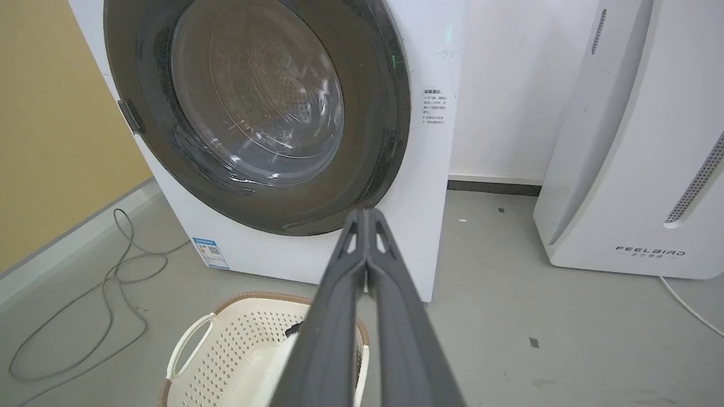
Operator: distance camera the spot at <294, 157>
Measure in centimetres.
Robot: 51.8
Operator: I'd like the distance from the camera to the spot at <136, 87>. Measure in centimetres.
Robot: 44.3
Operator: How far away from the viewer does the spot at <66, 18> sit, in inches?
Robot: 31.0
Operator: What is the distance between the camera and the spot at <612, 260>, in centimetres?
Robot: 63.8
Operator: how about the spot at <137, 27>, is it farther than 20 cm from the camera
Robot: yes
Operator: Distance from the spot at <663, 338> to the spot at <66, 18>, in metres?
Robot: 1.752
